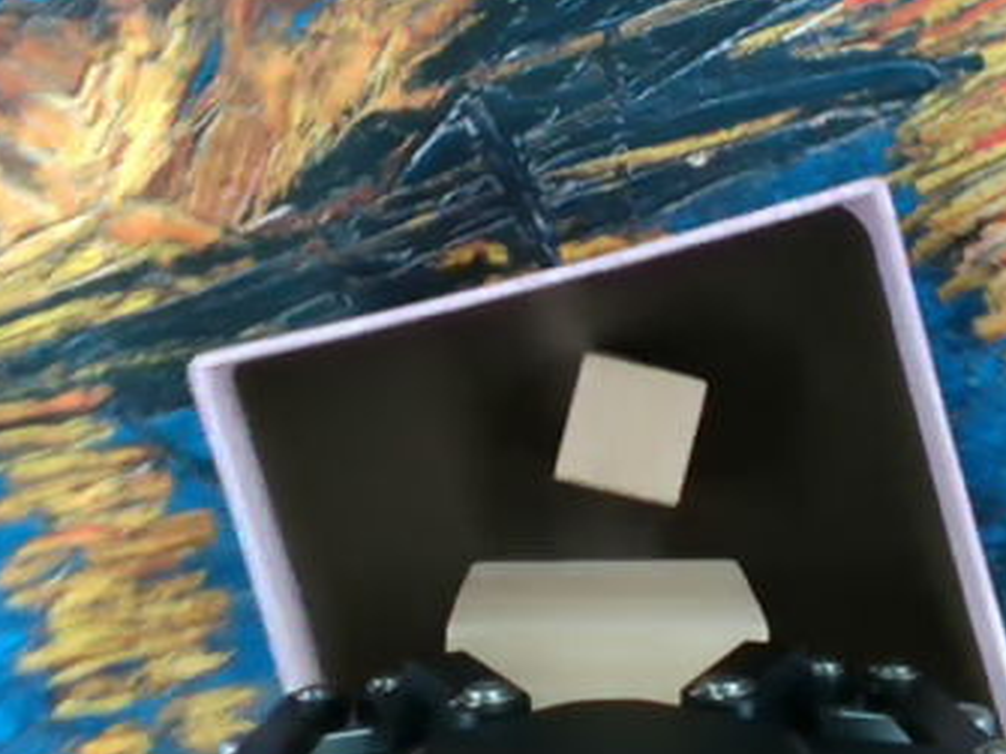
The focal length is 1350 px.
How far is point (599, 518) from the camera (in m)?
0.34
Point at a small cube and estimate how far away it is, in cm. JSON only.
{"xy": [635, 404], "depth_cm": 31.8}
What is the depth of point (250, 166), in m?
0.34
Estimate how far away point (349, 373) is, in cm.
33.5
